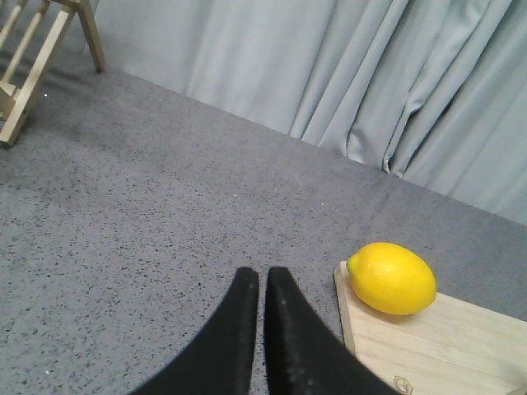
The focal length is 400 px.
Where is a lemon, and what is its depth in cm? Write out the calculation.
Pixel: (393, 278)
Opposite edges: (350, 278), (435, 278)
Apparent span = 435 - 350 = 85 px
True span ≈ 7.9 cm
Distance from the camera = focal length * true span / apparent span = 400 * 7.9 / 85 = 37.2 cm
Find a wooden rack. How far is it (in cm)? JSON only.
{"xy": [34, 76], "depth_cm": 43.7}
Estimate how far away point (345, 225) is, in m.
0.558
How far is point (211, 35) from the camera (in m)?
0.680
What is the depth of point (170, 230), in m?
0.413
